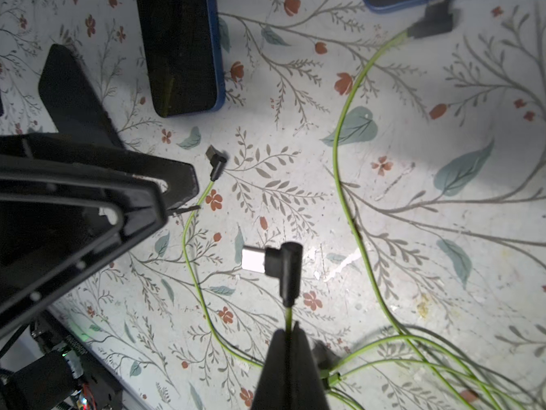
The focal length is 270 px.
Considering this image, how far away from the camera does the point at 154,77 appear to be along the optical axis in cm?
21.9

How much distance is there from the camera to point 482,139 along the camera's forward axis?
125 millimetres

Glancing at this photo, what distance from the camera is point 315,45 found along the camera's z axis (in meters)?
0.156

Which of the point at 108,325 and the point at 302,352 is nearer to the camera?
the point at 302,352

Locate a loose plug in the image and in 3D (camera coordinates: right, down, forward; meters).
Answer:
(217, 160), at (-0.041, -0.032, 0.206)

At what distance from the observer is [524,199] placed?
0.398ft

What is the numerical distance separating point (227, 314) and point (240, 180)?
113mm

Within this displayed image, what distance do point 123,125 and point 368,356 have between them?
273mm

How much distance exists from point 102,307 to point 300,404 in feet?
1.201

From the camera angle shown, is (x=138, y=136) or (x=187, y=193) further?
(x=138, y=136)

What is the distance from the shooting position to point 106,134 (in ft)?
0.868

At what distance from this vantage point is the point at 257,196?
0.661 ft

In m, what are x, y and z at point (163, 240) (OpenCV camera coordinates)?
(-0.103, 0.031, 0.268)

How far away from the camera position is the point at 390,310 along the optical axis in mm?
168

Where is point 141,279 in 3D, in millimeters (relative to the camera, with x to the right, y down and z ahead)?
(-136, 71, 299)

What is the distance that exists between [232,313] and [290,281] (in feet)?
0.554

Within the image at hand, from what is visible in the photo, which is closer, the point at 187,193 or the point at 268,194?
the point at 187,193

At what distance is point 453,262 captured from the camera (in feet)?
0.470
